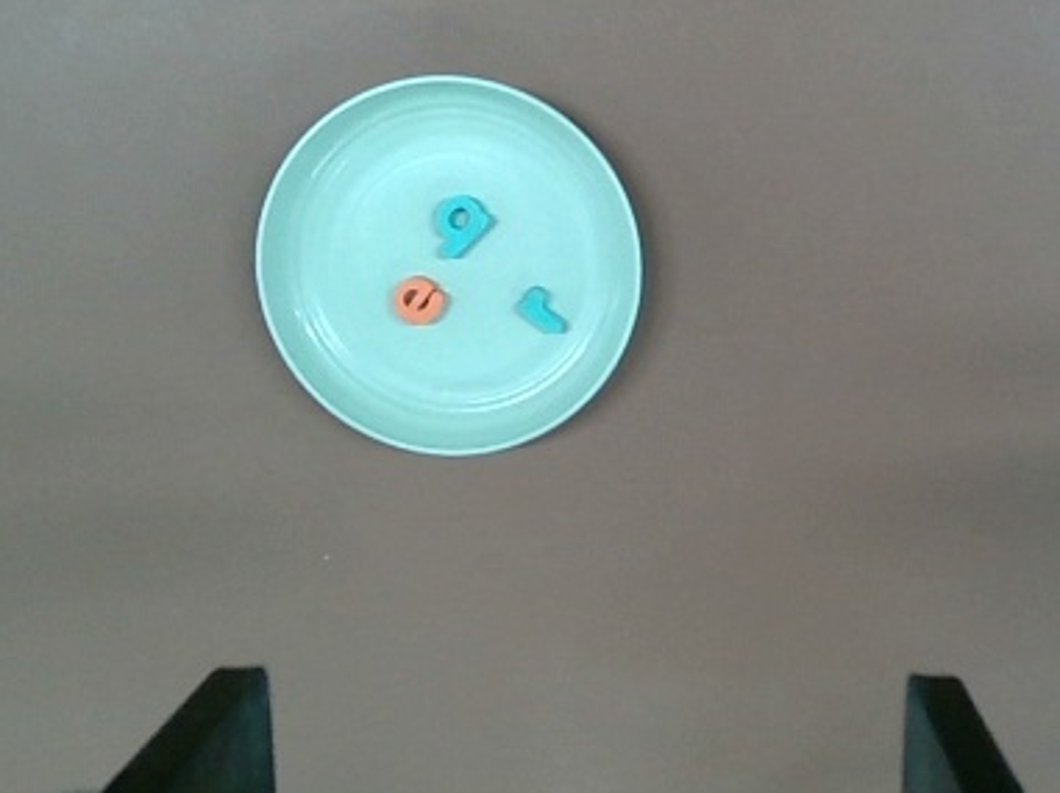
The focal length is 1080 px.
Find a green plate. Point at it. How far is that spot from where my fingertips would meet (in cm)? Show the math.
Where the fingertips would meet: at (598, 699), depth ≈ 16.4 cm
Green plate: at (446, 265), depth ≈ 57.5 cm
Ahead = object depth - fingertip depth = 57.5 - 16.4 = 41.1 cm
Right of the fingertips ≈ -10.8 cm
Down from the fingertips ≈ -8.2 cm
Straight-line distance = √(ahead² + right² + down²) = √(41.1² + (-10.8)² + (-8.2)²) = 43.3 cm
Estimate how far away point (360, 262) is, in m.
0.572
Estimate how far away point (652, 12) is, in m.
0.556
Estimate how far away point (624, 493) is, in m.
0.605
